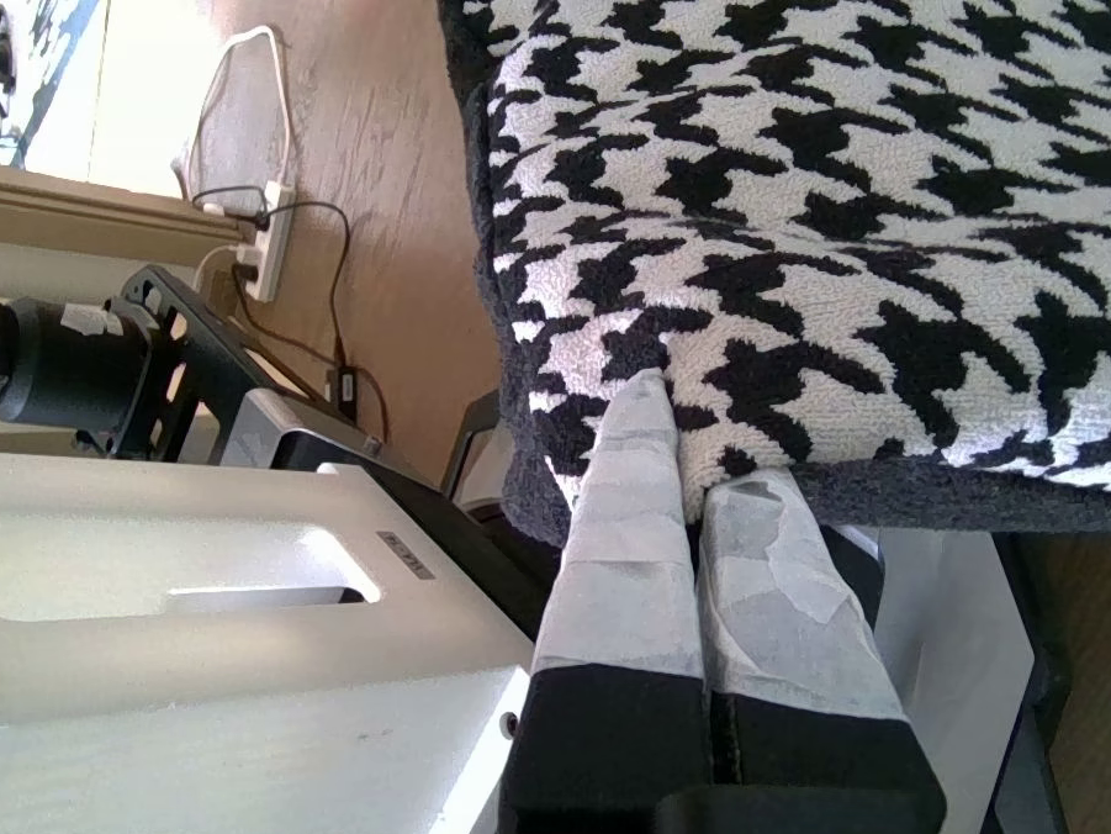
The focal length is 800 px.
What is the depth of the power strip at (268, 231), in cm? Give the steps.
Physical size ≈ 22.5 cm
Opposite edges: (252, 298), (281, 182)
Size in the image = √((281 − 252)² + (298 − 182)²) = 120 px
Depth = focal length × physical size / size in the image = 800 × 22.5 / 120 = 150.0 cm
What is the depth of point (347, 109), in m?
1.31
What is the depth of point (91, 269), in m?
1.40
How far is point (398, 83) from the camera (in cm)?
122.0
